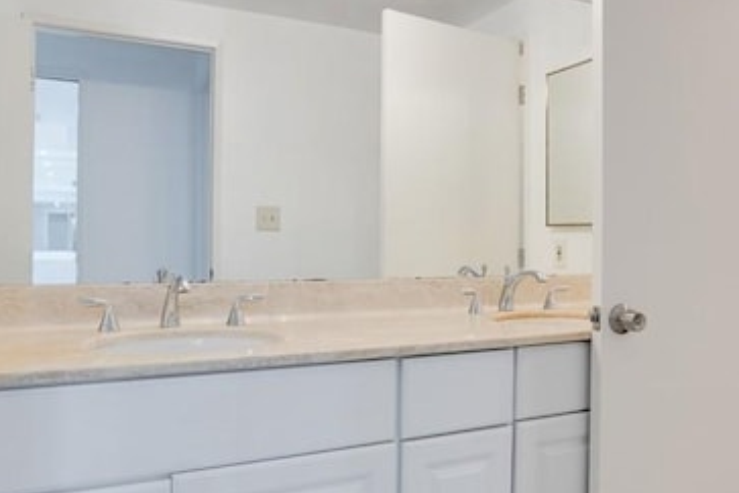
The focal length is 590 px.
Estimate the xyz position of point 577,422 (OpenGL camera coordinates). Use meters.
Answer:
(0.52, -0.44, -1.46)

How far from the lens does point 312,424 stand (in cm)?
118

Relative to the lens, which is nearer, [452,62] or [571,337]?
[571,337]

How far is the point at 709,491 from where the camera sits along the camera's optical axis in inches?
60.5

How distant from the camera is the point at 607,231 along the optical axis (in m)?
1.40

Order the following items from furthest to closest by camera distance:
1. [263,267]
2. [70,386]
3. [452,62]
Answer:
[452,62] > [263,267] > [70,386]

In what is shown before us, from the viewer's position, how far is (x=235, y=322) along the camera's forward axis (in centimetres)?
160

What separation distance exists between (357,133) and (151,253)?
736 mm

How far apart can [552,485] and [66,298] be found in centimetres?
130

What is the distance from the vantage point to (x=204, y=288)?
5.45 ft

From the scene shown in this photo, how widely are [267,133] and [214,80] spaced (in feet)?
0.69

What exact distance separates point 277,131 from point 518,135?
37.0 inches

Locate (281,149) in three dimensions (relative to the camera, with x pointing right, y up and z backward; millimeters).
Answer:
(-266, 295, -1814)

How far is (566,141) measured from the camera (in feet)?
7.22

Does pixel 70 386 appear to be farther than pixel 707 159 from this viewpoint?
No

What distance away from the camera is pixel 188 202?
168 cm

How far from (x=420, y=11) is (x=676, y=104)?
0.90 metres

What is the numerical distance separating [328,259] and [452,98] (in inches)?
29.7

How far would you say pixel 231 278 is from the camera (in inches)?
67.3

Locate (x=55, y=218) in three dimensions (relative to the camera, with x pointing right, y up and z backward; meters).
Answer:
(-0.81, 0.07, -1.55)

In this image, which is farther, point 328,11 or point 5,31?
point 328,11

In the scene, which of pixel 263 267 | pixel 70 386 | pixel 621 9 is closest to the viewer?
pixel 70 386

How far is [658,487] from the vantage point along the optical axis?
148 centimetres
